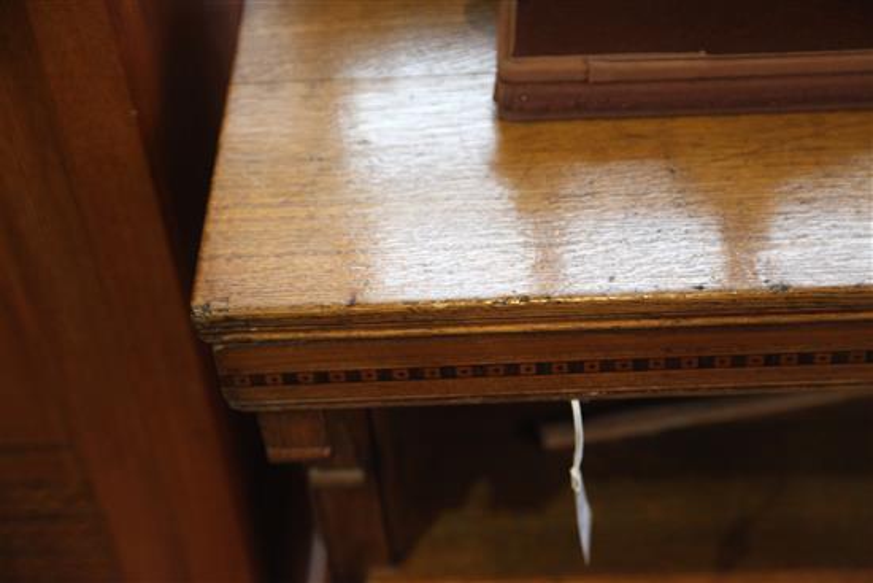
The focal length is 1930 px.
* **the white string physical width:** 0.9 centimetres.
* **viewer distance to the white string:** 115.2 centimetres.
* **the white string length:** 10.0 centimetres.
